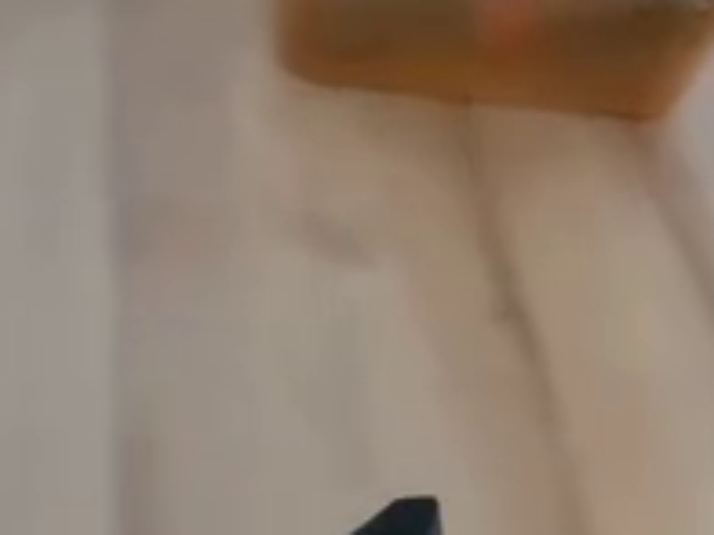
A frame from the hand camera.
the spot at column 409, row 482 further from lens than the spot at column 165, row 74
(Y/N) N
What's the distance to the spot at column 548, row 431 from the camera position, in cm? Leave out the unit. 38
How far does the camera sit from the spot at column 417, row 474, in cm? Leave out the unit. 36
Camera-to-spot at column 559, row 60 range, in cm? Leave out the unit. 47
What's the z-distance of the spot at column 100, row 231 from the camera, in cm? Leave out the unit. 41
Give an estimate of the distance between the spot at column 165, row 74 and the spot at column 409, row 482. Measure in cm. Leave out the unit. 19
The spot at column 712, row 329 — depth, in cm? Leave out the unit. 42
